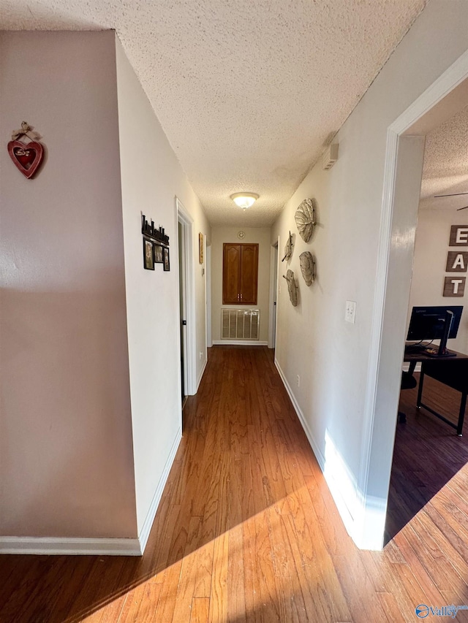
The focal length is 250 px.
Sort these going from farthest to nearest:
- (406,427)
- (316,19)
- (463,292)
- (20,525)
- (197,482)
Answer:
(463,292), (406,427), (197,482), (20,525), (316,19)

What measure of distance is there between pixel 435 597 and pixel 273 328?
393 centimetres

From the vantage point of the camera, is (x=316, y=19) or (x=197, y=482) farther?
(x=197, y=482)

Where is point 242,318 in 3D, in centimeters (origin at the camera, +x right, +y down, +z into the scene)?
(17, 14, 512)

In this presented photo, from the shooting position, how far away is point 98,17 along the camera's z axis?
3.11 feet

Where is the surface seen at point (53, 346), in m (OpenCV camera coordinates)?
(-0.82, 0.16, 1.14)

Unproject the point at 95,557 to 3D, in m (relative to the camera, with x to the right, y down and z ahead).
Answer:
(-0.69, 1.23, 1.25)

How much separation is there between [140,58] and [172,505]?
2377 mm

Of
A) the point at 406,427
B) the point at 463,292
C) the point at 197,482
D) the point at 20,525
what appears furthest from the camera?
the point at 463,292

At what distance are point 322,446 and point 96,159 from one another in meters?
2.22

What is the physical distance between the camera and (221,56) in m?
1.11

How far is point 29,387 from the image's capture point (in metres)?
1.16

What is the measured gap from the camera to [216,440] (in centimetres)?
214

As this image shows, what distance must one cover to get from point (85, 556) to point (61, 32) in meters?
2.37

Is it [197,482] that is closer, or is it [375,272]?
[375,272]

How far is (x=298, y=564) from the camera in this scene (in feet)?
4.01

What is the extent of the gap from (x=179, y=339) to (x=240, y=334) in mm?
3062

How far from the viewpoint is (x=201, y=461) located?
1.91m

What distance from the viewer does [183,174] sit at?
2301 millimetres

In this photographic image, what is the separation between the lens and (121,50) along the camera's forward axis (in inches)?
41.9

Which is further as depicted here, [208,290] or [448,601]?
[208,290]

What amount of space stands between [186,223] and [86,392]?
1.90m

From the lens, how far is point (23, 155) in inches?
40.9
